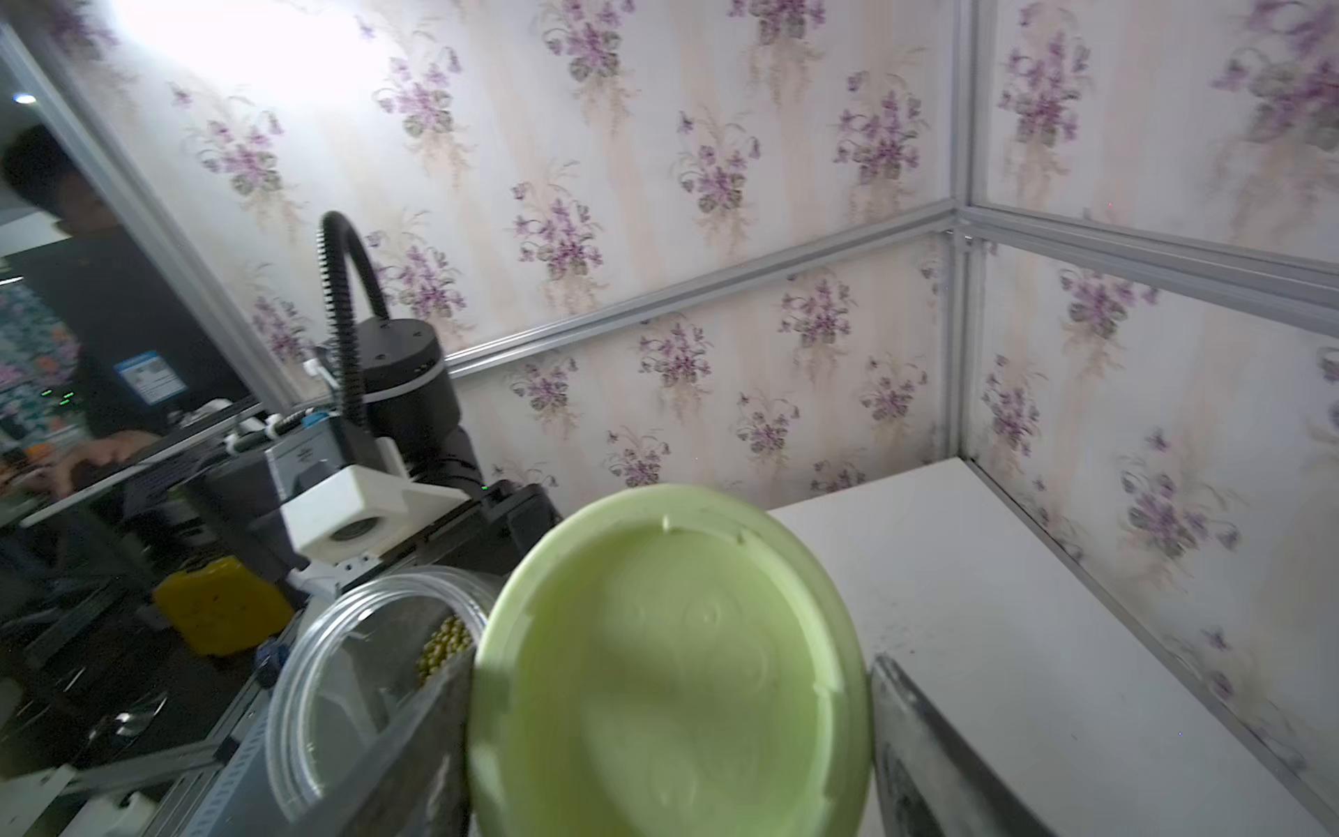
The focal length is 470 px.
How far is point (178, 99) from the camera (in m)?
0.549
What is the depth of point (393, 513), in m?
0.194
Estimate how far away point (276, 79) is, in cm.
54.7
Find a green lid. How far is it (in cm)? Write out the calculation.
Position in the image: (671, 695)
Endpoints: (476, 661), (862, 661)
Size in pixels = 862 - 476 = 386 px
Physical size ≈ 7.0 cm
Depth = focal length × physical size / size in pixels = 470 × 7.0 / 386 = 8.5 cm
